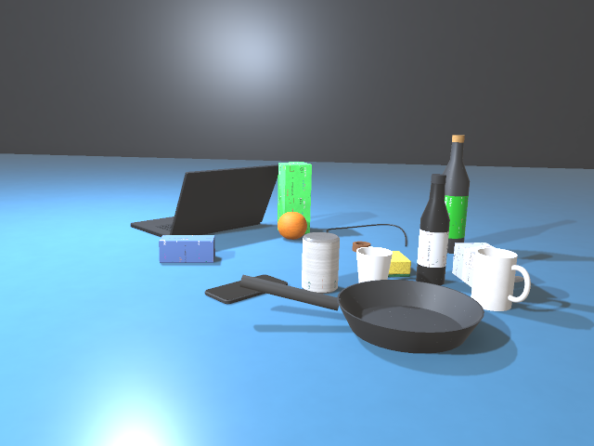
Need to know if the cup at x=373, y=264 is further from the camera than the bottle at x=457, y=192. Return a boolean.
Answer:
False
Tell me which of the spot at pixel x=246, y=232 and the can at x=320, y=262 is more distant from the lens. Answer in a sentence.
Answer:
Of the spot at pixel x=246, y=232 and the can at x=320, y=262, the more distant from the viewpoint is the spot at pixel x=246, y=232.
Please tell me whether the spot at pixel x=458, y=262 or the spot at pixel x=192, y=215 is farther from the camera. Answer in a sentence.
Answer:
Measured from the camera, the farther of the spot at pixel x=458, y=262 and the spot at pixel x=192, y=215 is the spot at pixel x=192, y=215.
